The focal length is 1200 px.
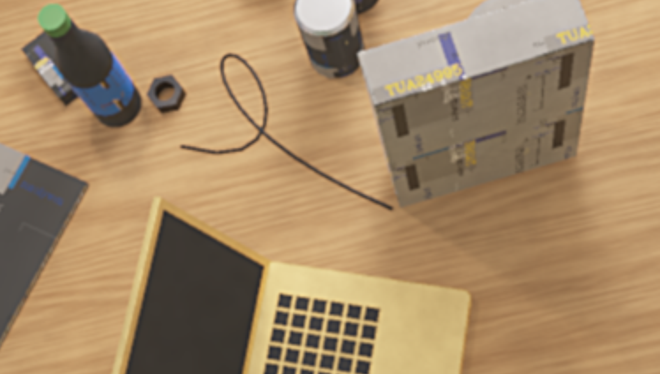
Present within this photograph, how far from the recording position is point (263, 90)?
1.394 meters

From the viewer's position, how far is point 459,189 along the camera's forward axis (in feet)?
4.345

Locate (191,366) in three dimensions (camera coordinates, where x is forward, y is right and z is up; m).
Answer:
(1.196, -0.138, -0.178)

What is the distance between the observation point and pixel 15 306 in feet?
4.399

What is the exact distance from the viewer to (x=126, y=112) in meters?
1.382

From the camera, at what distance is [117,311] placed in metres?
1.334

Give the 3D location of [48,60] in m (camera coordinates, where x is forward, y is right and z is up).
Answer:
(1.420, -0.337, 0.151)

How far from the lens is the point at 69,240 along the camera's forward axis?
1.369 metres

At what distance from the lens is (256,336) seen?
50.85 inches

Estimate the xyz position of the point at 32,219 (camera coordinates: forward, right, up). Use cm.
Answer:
(137.3, -34.3, -3.8)

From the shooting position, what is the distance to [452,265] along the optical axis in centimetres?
130.1

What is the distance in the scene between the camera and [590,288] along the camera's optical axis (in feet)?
4.181
